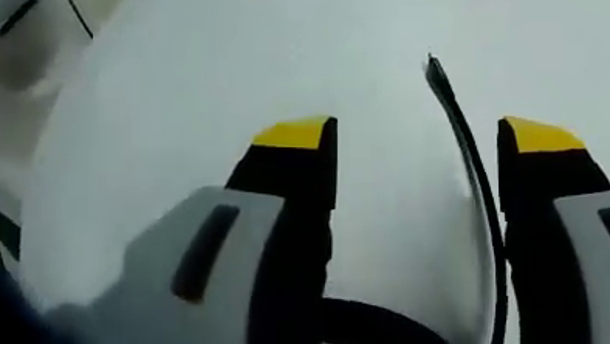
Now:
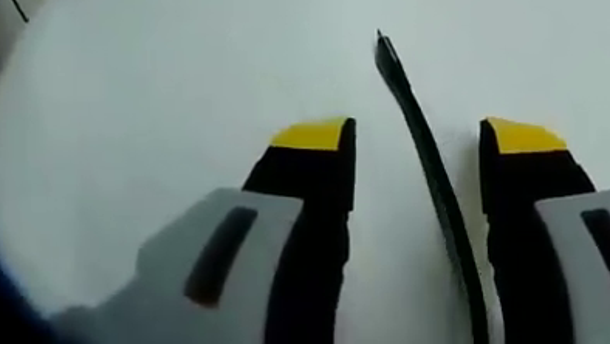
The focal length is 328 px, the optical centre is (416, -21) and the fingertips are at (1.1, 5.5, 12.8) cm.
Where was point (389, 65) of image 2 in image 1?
[438, 82]
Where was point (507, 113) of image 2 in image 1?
[527, 115]
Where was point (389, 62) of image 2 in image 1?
[438, 79]
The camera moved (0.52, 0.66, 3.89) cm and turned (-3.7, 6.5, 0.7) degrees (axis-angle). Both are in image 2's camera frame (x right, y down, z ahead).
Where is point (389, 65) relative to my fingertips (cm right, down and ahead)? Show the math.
Same point in image 1: (438, 82)
Lens distortion: too large to triangulate
Depth ~ 15.6 cm
Right of the camera = (x - centre x) * depth / focal length = (389 - 416) * 15.6 / 328 = -1.3 cm
Down from the camera = (y - centre y) * depth / focal length = (65 - (-21)) * 15.6 / 328 = 4.1 cm
From the fingertips = (right, down, depth) - fingertips = (-1.3, 4.1, 15.6) - (1.1, 5.5, 12.8) = (-2.4, -1.4, 2.8) cm
Between the fingers? no
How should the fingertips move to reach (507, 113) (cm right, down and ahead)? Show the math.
Same point in image 1: (527, 115)
Lens distortion: too large to triangulate
Depth ~ 13.7 cm
Right of the camera ~ 4.1 cm
Down from the camera ~ 6.1 cm
From the fingertips = (right, down, depth) - fingertips = (4.1, 6.1, 13.7) - (1.1, 5.5, 12.8) = (3.0, 0.6, 0.9) cm
Between the fingers? maybe
